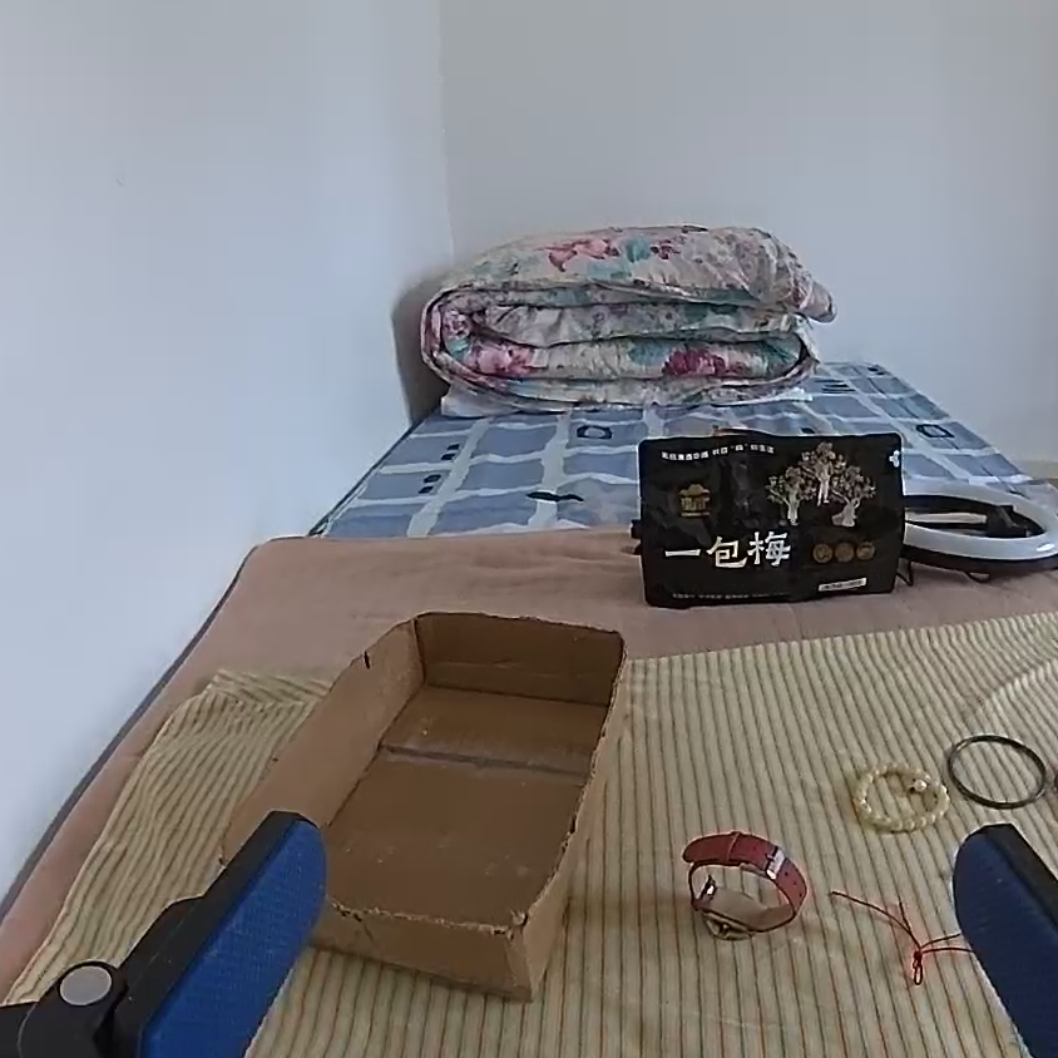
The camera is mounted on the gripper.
**If only the left half of the picture were blacked out, would the red watch be mostly blacked out too?**
no

**If only a small patch of counter is free, is the cardboard box located at [443, 764] the worse one to put there rather than the red watch?**
yes

**If a robot planned a grasp for the cardboard box located at [443, 764] assuming it was the size of the red watch, would it underestimate or overestimate the object's width?**
underestimate

**If the camera had to face the red watch squarely, which way would it rotate, left or right?**
right

